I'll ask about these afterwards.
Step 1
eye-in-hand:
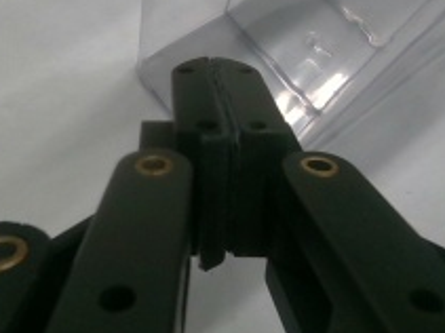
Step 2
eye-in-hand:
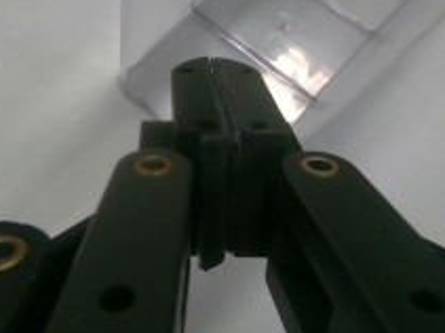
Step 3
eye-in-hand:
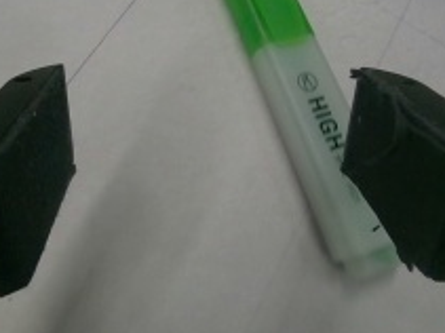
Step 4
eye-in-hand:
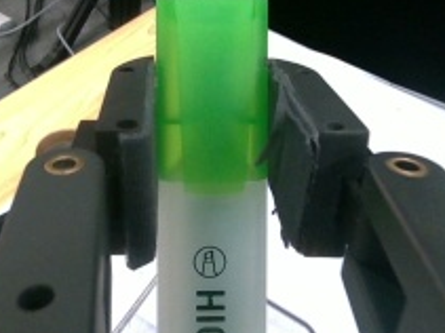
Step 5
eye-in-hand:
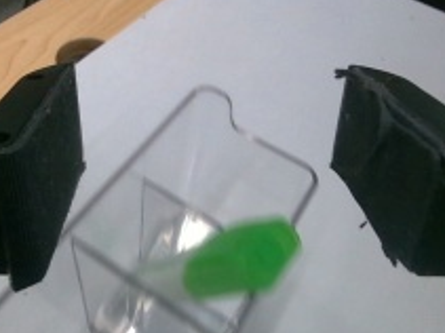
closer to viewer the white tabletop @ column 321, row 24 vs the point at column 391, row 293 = The point at column 391, row 293
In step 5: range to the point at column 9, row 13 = 137 centimetres
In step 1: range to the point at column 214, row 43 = 16 centimetres
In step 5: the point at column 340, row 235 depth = 28 centimetres
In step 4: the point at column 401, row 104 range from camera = 44 centimetres
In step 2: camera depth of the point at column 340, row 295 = 6 centimetres
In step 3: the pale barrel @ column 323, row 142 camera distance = 15 centimetres
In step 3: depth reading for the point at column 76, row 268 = 14 centimetres
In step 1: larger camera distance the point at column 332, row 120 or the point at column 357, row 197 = The point at column 332, row 120
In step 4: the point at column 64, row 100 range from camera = 39 centimetres
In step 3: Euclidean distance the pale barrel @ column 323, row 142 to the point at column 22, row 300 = 10 centimetres
